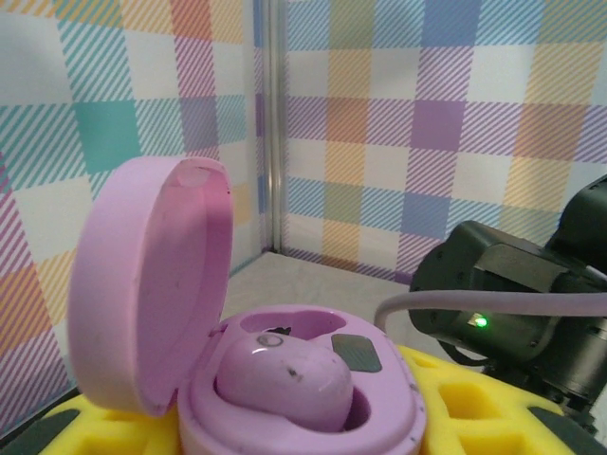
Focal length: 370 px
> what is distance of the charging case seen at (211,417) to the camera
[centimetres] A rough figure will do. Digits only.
5
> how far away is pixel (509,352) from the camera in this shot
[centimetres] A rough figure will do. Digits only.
20
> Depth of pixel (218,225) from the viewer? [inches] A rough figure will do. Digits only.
4
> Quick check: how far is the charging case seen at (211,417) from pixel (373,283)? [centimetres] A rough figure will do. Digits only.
70
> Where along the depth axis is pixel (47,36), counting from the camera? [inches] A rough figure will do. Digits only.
16
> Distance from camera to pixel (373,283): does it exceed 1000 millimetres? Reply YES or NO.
NO.
